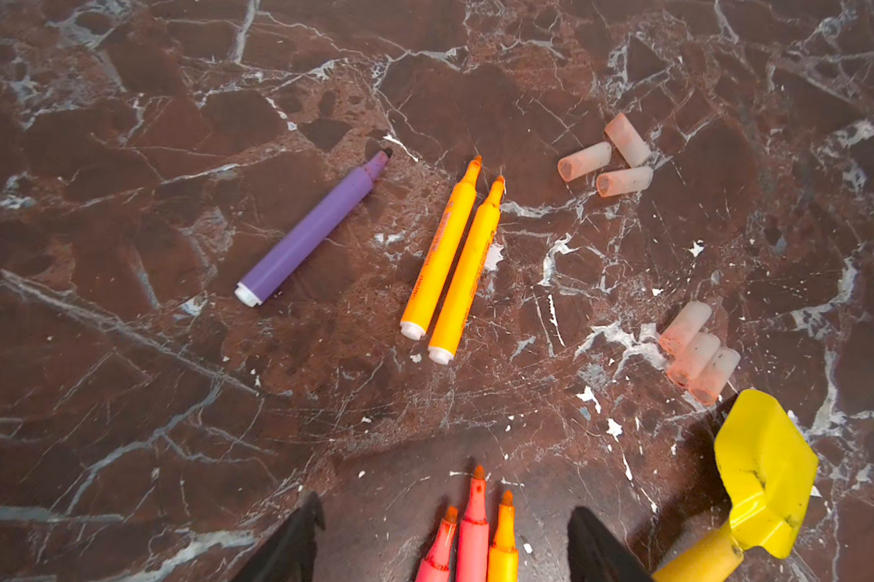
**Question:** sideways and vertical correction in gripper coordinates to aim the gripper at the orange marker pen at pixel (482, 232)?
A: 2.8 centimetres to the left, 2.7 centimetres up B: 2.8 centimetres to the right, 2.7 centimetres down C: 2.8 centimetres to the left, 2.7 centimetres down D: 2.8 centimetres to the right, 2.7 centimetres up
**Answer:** D

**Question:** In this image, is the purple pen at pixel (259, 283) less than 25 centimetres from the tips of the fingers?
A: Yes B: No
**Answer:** A

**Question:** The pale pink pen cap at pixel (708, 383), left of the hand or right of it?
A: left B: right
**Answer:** B

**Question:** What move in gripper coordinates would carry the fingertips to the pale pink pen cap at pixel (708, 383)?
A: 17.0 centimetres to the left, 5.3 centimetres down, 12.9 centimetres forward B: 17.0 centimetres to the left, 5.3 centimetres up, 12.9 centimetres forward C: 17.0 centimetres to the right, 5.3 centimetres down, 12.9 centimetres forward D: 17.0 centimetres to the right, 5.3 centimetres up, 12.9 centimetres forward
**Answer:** C

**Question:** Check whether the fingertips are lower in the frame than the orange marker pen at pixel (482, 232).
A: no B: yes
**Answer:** B

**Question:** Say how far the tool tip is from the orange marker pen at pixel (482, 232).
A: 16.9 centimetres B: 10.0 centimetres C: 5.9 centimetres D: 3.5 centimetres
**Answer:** A

